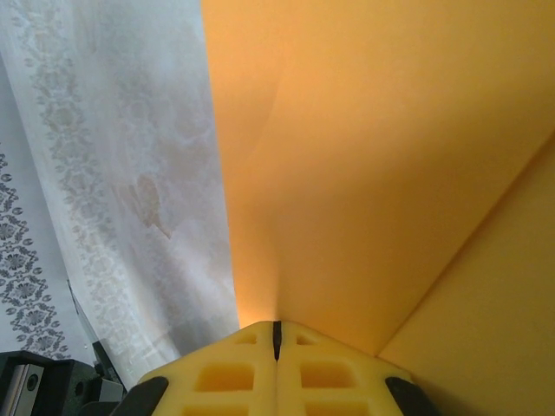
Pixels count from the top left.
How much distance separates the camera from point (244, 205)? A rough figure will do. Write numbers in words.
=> nine centimetres
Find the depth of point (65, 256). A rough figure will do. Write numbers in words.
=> fifty-five centimetres
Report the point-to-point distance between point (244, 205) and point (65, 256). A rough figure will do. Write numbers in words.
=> fifty-eight centimetres
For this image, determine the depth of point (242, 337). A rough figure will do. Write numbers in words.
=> eight centimetres
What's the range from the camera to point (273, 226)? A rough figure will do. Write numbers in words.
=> nine centimetres
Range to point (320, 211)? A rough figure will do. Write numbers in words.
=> seven centimetres
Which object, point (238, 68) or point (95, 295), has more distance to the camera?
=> point (95, 295)
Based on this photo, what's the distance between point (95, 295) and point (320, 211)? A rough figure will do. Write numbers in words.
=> forty-one centimetres
